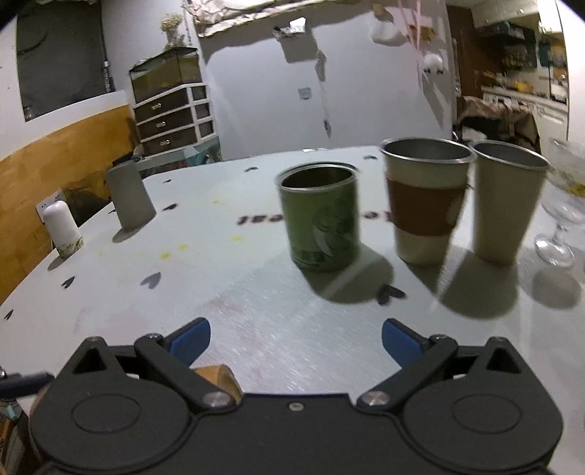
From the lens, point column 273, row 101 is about 1.081 m away.
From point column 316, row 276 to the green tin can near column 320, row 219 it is 0.055 m.
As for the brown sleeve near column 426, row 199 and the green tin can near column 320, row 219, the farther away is the green tin can.
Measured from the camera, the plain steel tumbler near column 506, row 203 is 0.171 m away.
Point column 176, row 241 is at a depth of 0.339 m.
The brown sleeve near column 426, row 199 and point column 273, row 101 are 1.124 m apart.
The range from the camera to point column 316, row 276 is 0.240 m.
